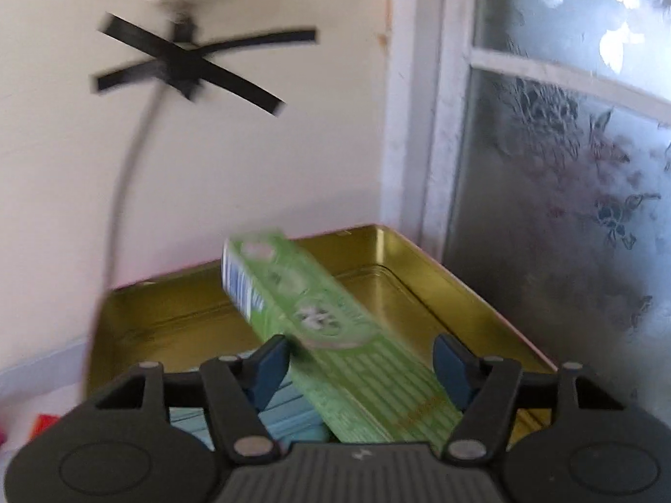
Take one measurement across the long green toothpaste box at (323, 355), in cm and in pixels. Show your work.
Physical span ≈ 4.6 cm
Edge pixels: (295, 385), (366, 311)
Span in pixels = √((366 − 295)² + (385 − 311)²) = 103 px
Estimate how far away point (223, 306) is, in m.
0.338
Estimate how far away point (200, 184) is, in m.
0.335
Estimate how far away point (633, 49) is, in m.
0.220
